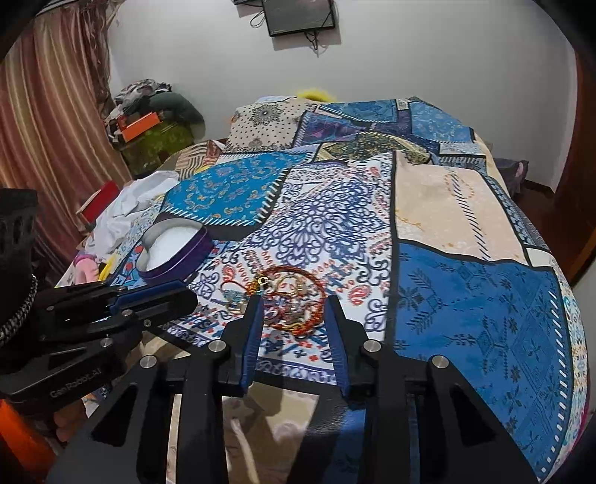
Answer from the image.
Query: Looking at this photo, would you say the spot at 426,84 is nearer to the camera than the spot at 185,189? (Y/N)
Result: N.
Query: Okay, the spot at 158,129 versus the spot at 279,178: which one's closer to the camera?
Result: The spot at 279,178, it seems.
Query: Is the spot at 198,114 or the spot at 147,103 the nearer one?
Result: It looks like the spot at 147,103 is nearer.
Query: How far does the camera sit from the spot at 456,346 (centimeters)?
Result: The spot at 456,346 sits about 9.8 centimetres away.
